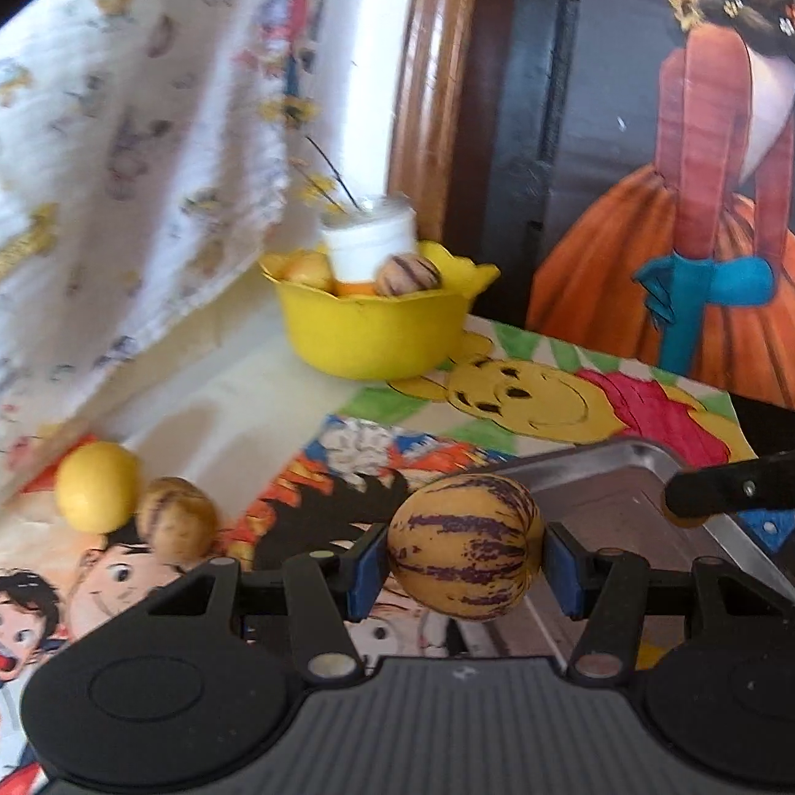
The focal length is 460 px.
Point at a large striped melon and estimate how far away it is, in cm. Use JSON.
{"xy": [466, 541], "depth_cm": 12.5}
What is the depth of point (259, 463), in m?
0.300
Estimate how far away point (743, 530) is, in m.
0.262
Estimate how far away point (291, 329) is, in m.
0.383
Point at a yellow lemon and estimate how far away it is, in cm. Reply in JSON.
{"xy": [98, 480], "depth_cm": 19.9}
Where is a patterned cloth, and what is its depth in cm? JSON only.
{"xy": [129, 159], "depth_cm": 20.8}
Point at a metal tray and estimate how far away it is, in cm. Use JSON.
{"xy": [603, 491], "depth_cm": 31.2}
